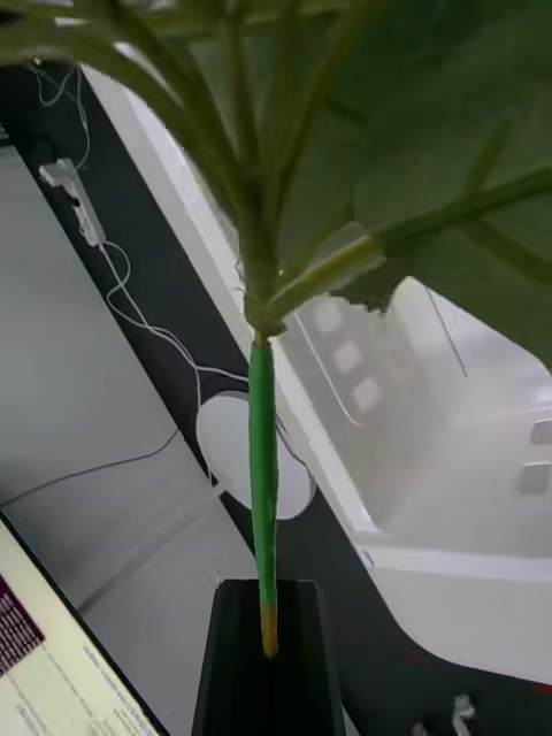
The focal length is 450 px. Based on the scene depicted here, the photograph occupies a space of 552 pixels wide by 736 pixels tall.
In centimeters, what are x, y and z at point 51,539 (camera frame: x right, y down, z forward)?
(-66.0, 51.1, 132.9)

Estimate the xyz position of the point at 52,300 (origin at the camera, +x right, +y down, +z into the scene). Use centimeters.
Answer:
(-76.4, -23.4, 155.0)

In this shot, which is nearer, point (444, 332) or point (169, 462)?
point (444, 332)

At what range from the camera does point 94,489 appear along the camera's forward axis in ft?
4.806

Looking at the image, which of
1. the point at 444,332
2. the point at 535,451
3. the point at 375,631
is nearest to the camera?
the point at 535,451

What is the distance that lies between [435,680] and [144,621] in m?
1.093

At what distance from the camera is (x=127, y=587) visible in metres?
1.459

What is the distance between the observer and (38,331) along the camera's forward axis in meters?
1.480

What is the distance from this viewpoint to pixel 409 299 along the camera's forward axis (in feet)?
0.946

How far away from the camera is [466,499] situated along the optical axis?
23.7 cm

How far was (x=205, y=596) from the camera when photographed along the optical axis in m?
1.653

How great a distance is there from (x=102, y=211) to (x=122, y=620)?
1367mm

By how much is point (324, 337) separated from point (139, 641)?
155.2 centimetres

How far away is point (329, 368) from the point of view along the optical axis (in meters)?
0.249

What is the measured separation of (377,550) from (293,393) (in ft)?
0.314

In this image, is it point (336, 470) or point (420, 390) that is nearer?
point (336, 470)

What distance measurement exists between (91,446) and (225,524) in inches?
25.11

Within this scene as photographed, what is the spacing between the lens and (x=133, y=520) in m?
1.540

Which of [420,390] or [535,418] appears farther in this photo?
[420,390]

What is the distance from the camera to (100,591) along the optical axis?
1394 mm

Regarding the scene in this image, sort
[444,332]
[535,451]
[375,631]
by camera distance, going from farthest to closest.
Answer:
1. [375,631]
2. [444,332]
3. [535,451]

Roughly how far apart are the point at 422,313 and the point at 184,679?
66.04 inches

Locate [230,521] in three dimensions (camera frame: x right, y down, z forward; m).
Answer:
(-0.173, 0.620, 1.820)
